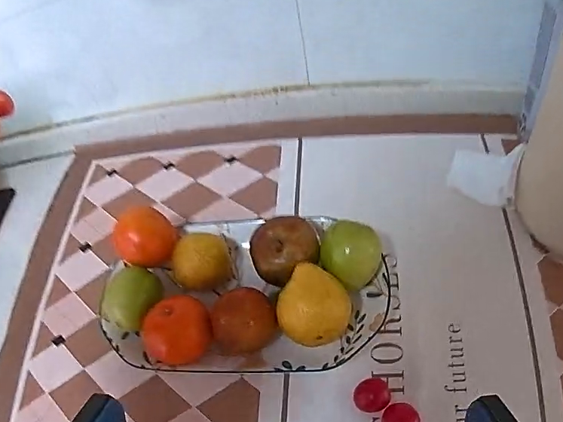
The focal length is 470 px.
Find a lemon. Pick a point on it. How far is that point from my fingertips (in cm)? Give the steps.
Where the fingertips would meet: pixel (296, 400), depth ≈ 12.9 cm
Lemon: pixel (315, 306), depth ≈ 36.4 cm
Forward = object depth − fingertip depth = 36.4 − 12.9 = 23.5 cm
Right of the fingertips ≈ 1.6 cm
Down from the fingertips ≈ -1.0 cm
Distance = √(forward² + right² + down²) = √(23.5² + 1.6² + (-1.0)²) = 23.6 cm
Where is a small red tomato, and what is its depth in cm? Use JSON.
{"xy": [373, 394], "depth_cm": 36.2}
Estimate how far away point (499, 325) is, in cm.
39.8
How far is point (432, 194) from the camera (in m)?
0.486
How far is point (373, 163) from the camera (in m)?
0.521
